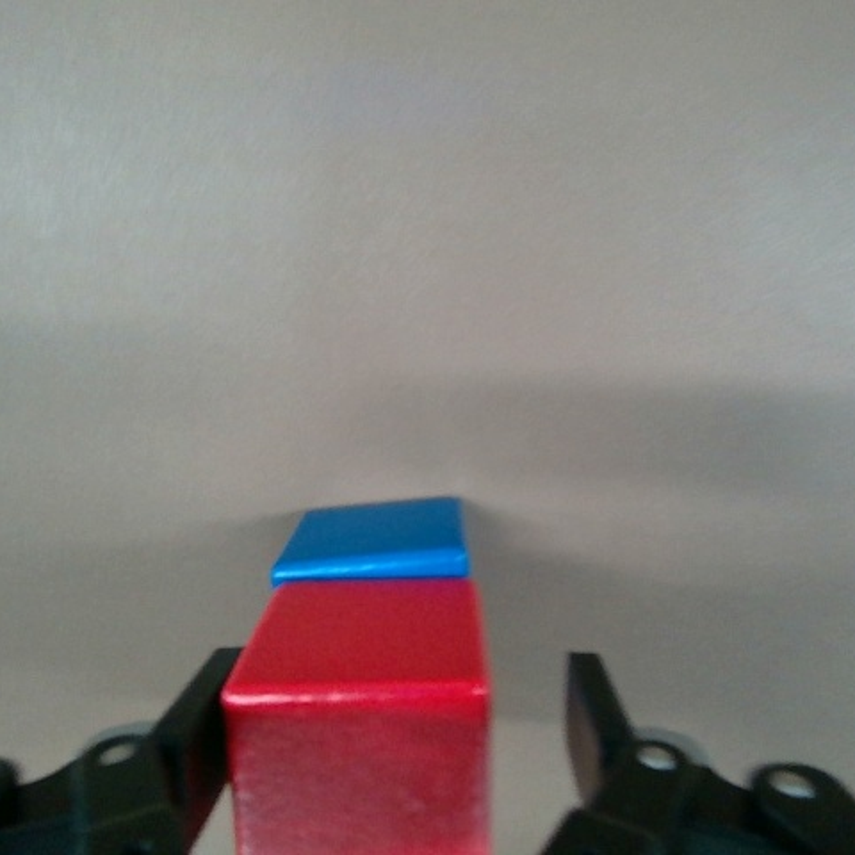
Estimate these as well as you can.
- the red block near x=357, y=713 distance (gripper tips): 4.2 cm
